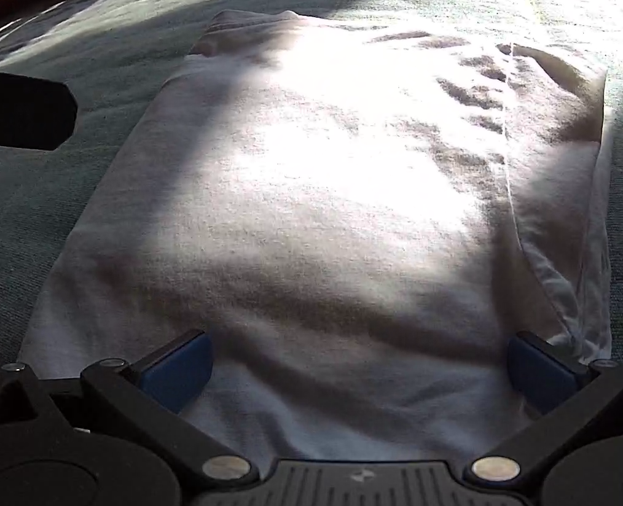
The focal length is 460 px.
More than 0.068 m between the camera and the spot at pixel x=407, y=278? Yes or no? Yes
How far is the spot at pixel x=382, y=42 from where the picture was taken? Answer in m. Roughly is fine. 0.23 m
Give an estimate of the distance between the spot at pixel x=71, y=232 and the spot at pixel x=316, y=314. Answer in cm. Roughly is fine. 13 cm
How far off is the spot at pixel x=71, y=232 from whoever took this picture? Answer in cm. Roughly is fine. 20 cm
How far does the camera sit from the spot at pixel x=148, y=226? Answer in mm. 189 mm
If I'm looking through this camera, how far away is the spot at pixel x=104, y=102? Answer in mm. 298 mm
